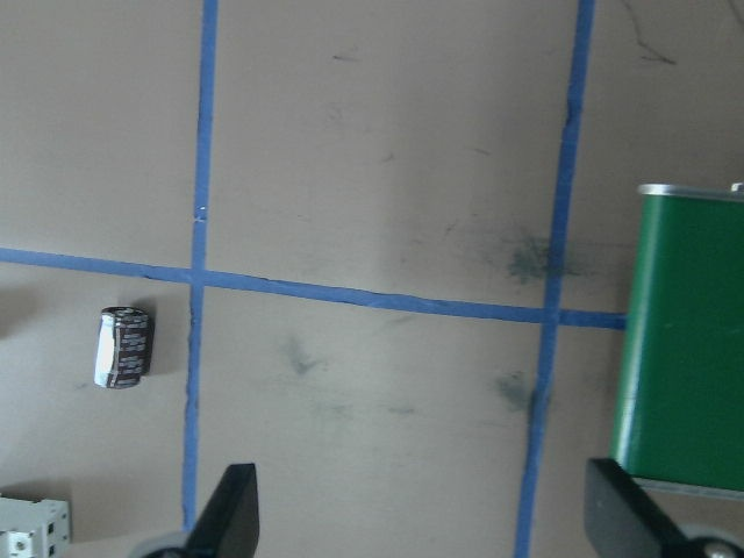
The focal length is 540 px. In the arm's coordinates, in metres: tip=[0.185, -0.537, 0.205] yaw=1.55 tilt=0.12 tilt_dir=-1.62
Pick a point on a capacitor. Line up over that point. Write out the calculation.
Capacitor: at (128, 328)
Going straight down, the gripper lands at: (431, 334)
Offset right in the picture ≈ -0.202 m
Offset up in the picture ≈ 0.008 m
Picture right, in the arm's axes = (cos(yaw), sin(yaw)) = (cos(1.55), sin(1.55)) = (0.021, 1.000)
Picture up, in the arm's axes = (-sin(yaw), cos(yaw)) = (-1.000, 0.021)
Move = offset right × picture right + offset up × picture up = -0.202 × (0.021, 1.000) + 0.008 × (-1.000, 0.021) = (-0.012, -0.202) m
Target = tip + move = (0.185, -0.537) + (-0.012, -0.202) = (0.173, -0.739) m
Distance to move = √((-0.012)² + (-0.202)²) = 0.202 m
Lined up before moving (within 0.02 m)? 0.202 ≥ 0.02, so no
